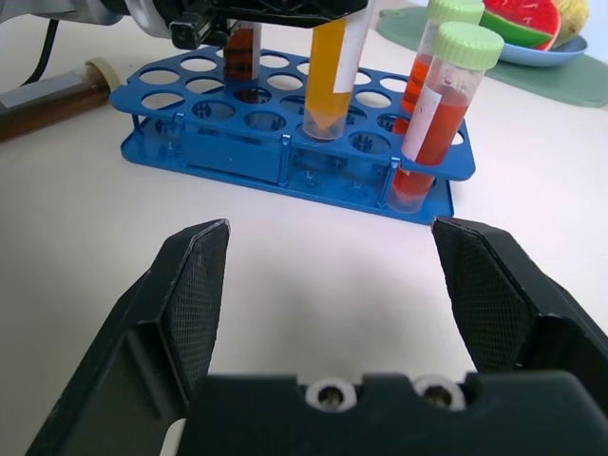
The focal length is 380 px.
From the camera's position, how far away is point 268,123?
0.248 m

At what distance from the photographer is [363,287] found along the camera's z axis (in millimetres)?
207

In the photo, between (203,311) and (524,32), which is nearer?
(203,311)

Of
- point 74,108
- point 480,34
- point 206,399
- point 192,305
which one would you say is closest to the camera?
point 206,399

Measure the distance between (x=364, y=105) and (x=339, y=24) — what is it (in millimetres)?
99

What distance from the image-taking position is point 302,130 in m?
0.238

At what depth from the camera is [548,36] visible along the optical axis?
1.457 ft

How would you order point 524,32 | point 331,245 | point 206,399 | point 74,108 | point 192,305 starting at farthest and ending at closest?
point 524,32 → point 74,108 → point 331,245 → point 192,305 → point 206,399

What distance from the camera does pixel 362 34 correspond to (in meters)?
0.188

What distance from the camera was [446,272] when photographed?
95mm

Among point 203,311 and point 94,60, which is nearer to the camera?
point 203,311

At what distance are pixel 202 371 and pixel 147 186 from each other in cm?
19.6

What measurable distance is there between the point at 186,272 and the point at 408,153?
0.608 ft

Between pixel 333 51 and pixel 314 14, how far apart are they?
0.022m

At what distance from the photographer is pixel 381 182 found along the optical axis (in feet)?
0.865

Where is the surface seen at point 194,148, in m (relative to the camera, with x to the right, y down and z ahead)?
(-0.068, -0.051, 0.243)

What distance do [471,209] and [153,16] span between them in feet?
0.765

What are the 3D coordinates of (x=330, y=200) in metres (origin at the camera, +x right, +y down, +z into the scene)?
(0.020, -0.018, 0.252)

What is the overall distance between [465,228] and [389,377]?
0.145 ft

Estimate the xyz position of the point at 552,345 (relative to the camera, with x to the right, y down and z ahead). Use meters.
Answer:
(0.042, 0.020, 0.062)

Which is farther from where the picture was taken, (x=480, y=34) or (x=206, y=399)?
(x=480, y=34)

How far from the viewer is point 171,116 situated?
0.230m

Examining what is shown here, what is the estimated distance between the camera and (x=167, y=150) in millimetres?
267
